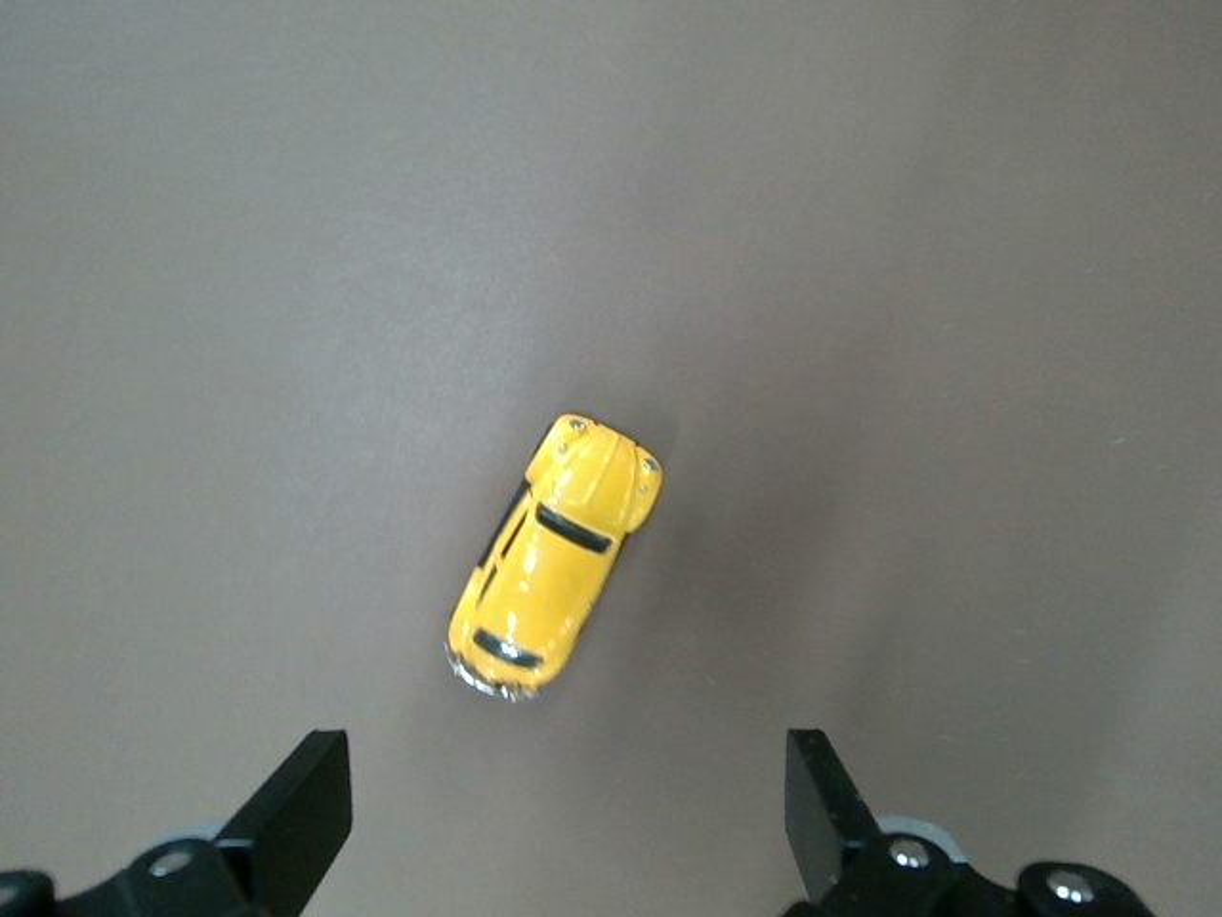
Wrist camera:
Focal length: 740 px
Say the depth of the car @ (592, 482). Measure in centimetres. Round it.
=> 26 centimetres
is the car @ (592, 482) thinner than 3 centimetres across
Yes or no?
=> no
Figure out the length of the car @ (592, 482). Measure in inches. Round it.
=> 4 inches
